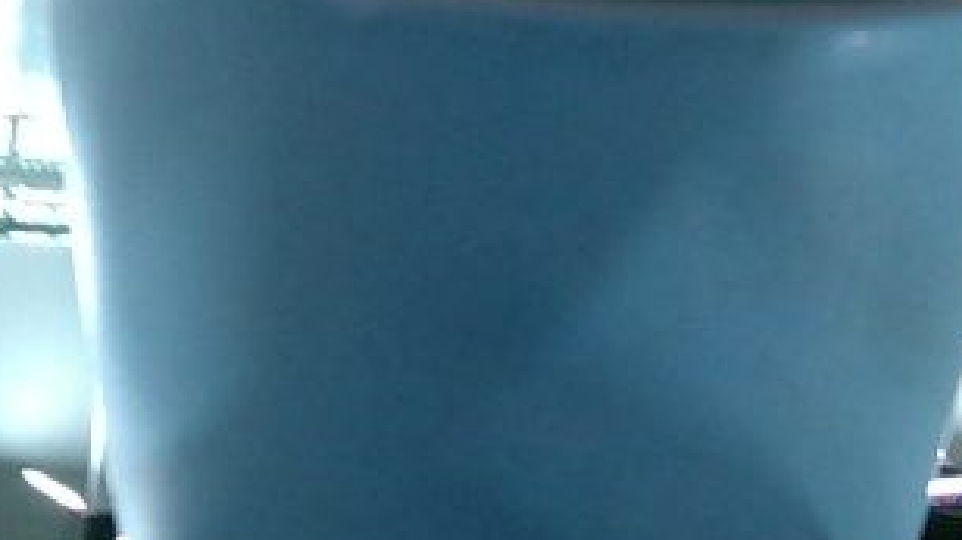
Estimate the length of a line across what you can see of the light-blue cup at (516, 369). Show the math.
Actual size ≈ 6.9 cm
Edge pixels: (101, 369), (960, 369)
Size in the image = 960 - 101 = 859 px
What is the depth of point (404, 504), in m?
0.085
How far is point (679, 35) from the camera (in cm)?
7.2
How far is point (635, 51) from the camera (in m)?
0.072
